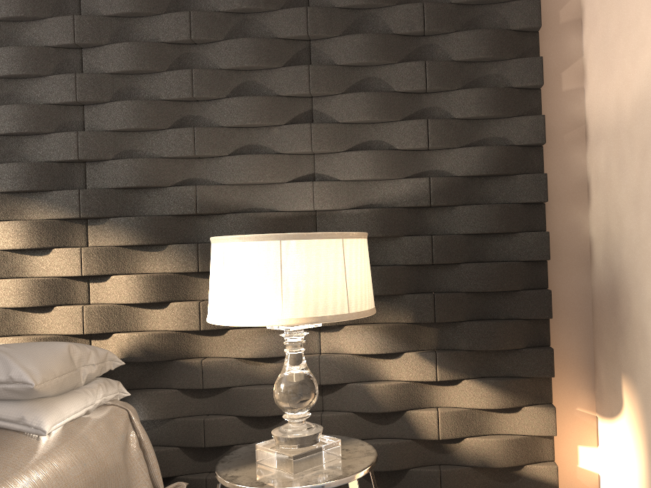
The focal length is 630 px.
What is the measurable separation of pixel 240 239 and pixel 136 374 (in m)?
0.92

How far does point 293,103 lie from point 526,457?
1457 millimetres

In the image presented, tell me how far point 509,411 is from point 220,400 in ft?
3.27

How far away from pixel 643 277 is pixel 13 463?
5.43ft

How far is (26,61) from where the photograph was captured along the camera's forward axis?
7.54 ft

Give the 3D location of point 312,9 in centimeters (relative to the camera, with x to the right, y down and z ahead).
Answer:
(-4, -80, 217)

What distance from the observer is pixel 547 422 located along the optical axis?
2.06 meters

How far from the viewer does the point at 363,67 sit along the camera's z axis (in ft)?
7.15

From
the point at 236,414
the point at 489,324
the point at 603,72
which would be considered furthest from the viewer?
the point at 236,414

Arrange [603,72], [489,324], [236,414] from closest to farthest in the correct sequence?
[603,72] → [489,324] → [236,414]

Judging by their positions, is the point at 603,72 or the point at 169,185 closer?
the point at 603,72

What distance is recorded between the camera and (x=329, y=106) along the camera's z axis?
2191mm

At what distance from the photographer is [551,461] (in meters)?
2.09

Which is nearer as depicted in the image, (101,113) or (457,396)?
(457,396)

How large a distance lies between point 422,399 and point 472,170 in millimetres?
810

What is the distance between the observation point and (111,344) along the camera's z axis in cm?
228

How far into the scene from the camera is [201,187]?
2.22 m

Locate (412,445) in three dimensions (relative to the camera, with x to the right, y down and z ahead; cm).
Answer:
(30, 69, 214)

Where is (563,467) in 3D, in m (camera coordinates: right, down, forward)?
(0.84, 0.79, 2.13)

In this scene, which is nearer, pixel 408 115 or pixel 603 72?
pixel 603 72

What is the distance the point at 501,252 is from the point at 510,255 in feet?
0.11

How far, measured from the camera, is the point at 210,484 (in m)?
2.21

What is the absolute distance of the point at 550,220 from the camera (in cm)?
214
